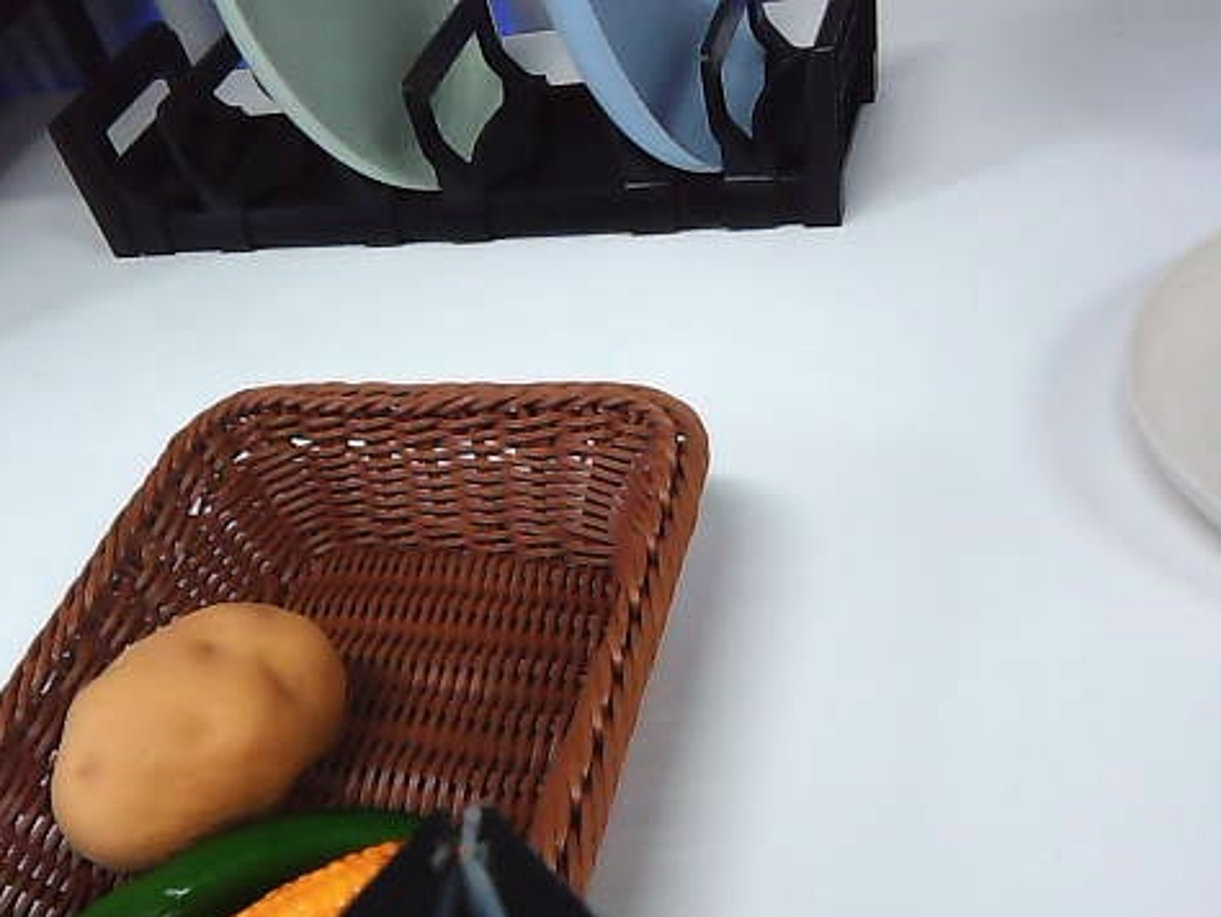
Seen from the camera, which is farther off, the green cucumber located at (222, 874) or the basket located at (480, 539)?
the basket
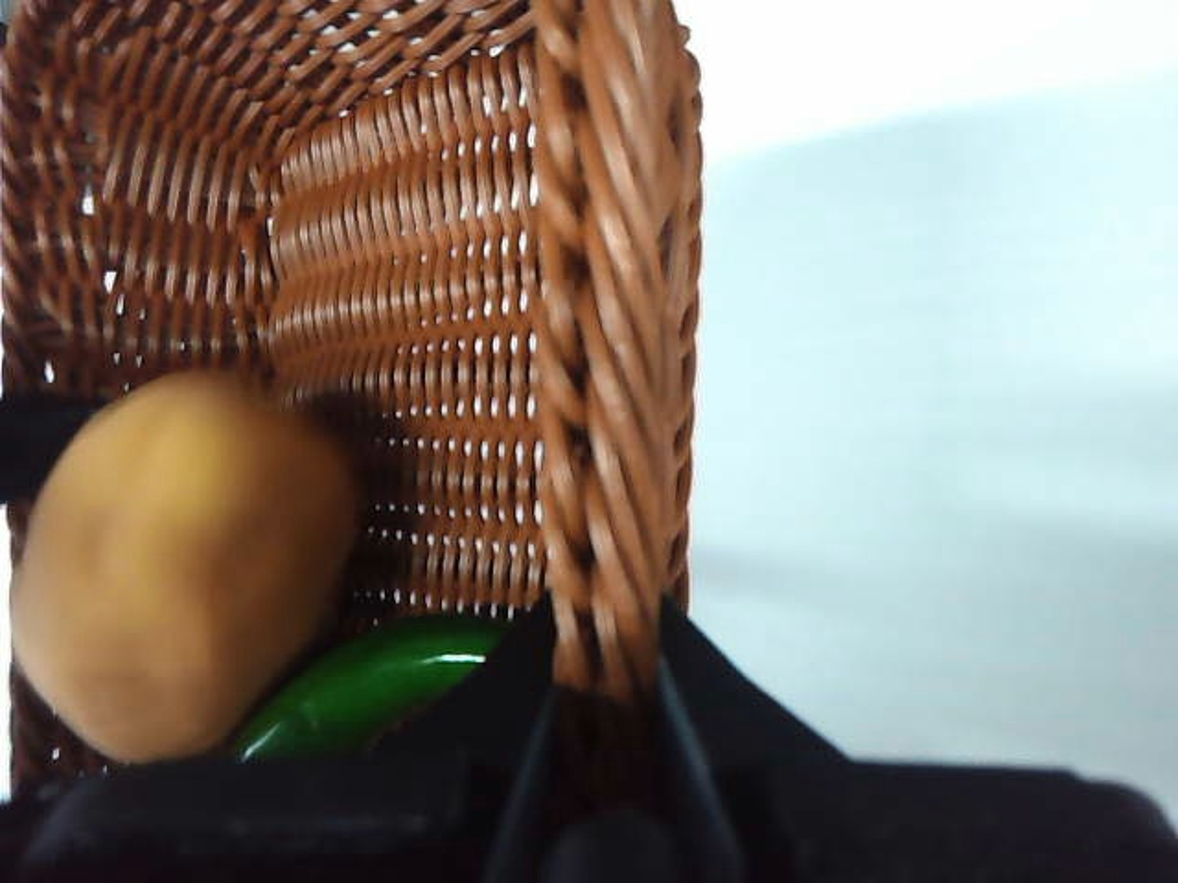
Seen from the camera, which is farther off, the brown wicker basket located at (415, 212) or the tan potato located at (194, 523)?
the brown wicker basket
